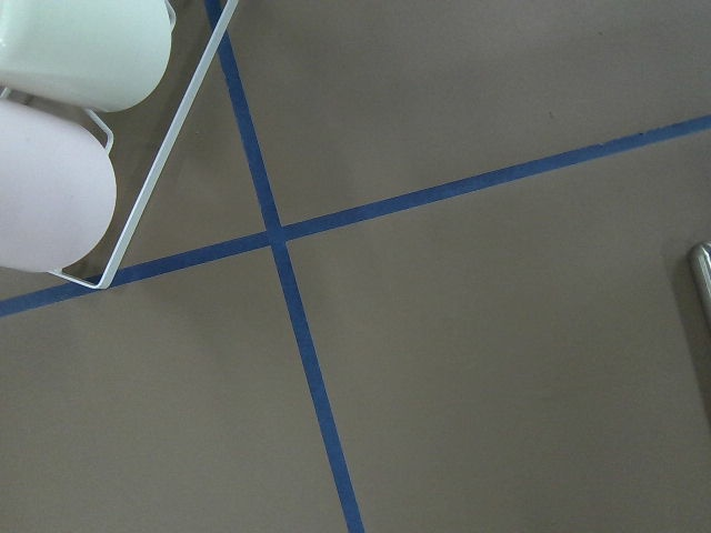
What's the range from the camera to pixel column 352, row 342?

33.6 centimetres

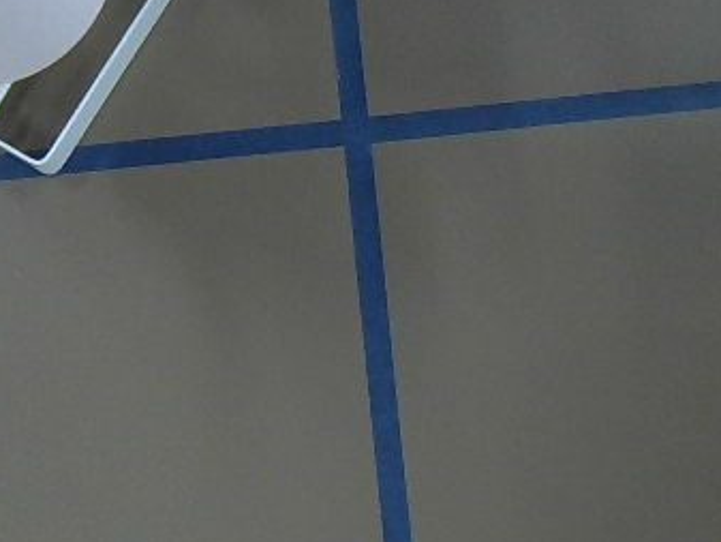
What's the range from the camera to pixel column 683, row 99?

36.9 centimetres

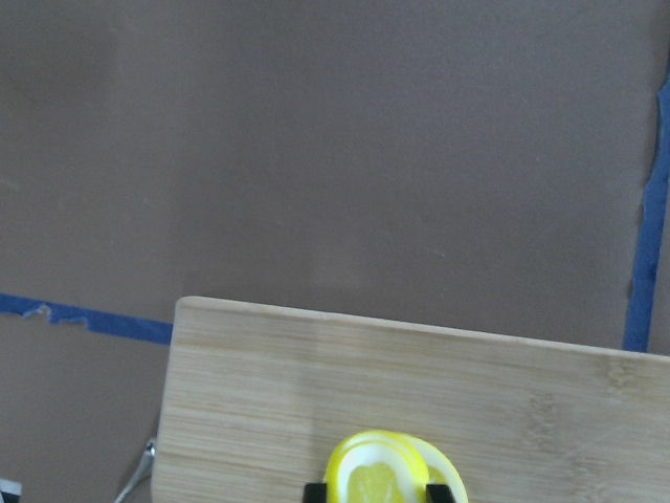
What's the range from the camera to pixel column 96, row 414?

22.7 centimetres

